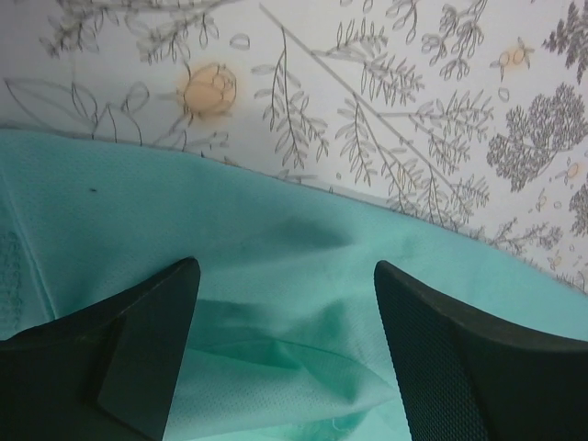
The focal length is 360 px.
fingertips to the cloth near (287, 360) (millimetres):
54
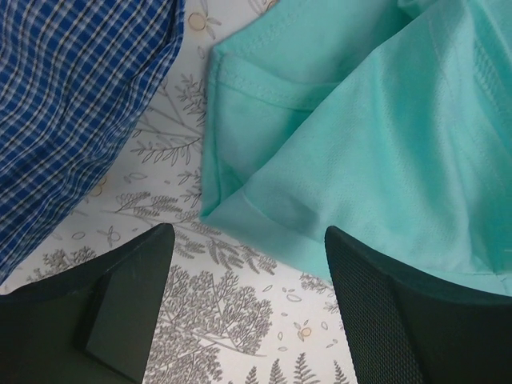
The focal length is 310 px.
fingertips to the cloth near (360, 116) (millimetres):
81
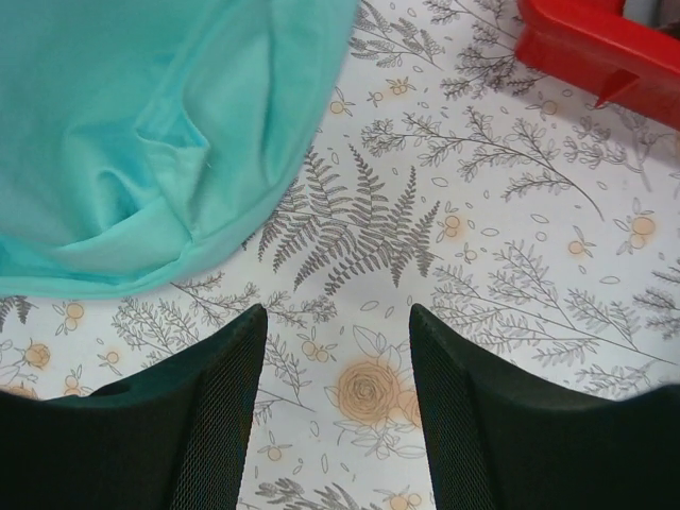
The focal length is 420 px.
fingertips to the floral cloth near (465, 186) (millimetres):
158
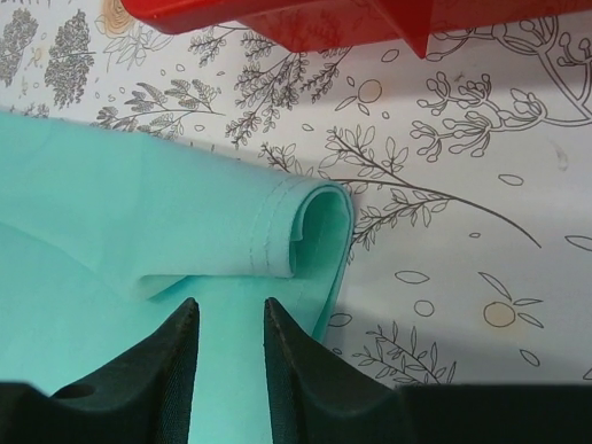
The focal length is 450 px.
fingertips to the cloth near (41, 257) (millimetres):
206
